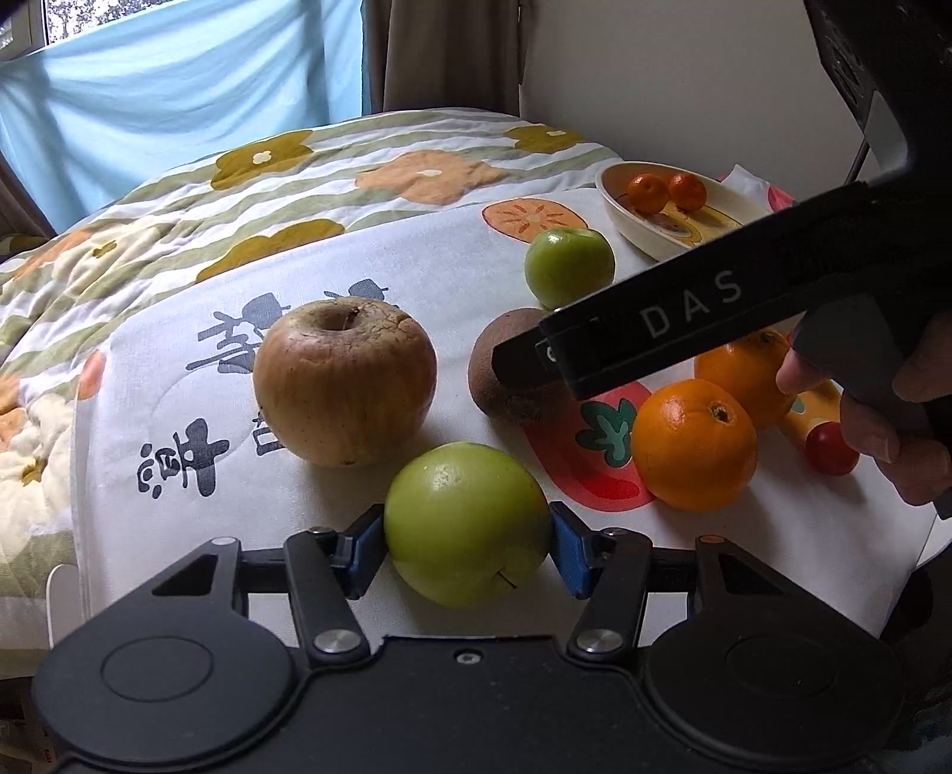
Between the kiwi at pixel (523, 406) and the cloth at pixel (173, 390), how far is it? They're about 19.4 cm apart.
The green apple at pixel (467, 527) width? About 4.8 cm.
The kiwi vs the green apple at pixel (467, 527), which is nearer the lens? The green apple, it seems.
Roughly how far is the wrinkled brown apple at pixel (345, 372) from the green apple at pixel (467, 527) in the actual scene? Straight line: 6.6 cm.
